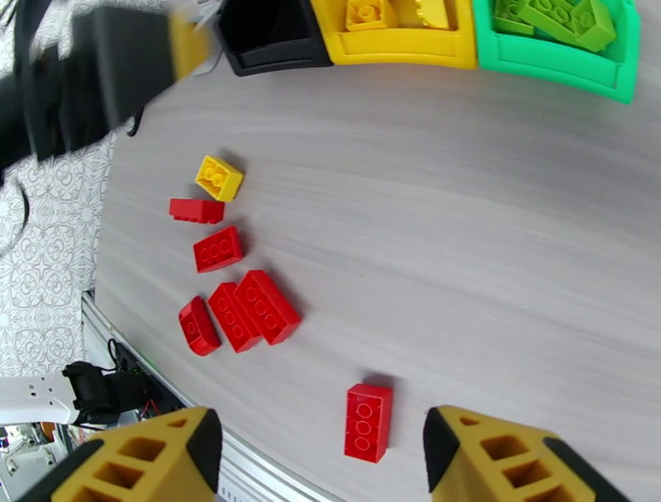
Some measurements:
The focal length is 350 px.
Query: The spot at pixel (609, 380) — depth? (in inches) Digits only.
Result: 7
Query: distance camera the spot at pixel (463, 177)
(in inches) Digits only.
Result: 9
Query: Depth estimate for the spot at pixel (259, 333), please. (in inches) Digits only.
Result: 12
Query: Give me the depth of the spot at pixel (343, 270). (in inches) Digits only.
Result: 11
Query: what is distance of the spot at pixel (348, 380) to the camera
(in inches) Digits only.
Result: 11
